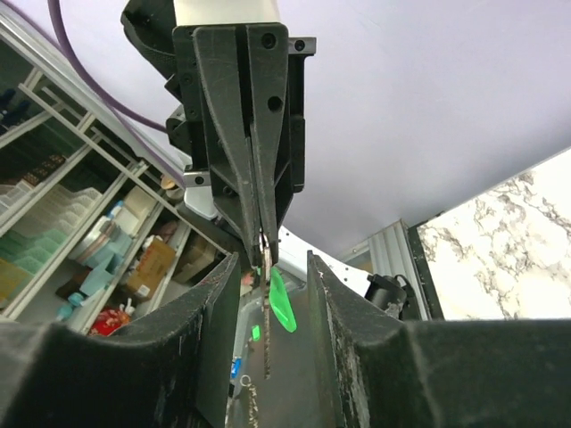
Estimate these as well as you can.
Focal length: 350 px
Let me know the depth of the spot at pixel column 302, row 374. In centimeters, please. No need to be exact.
74 cm.
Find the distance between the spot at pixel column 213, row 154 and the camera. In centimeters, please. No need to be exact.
21 cm.
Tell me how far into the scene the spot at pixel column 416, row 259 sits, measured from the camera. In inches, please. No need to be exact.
29 in.
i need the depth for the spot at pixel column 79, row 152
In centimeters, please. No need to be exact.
240 cm.
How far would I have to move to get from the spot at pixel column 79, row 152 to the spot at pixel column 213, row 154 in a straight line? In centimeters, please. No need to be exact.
263 cm.
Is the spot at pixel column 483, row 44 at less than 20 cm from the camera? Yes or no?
No.
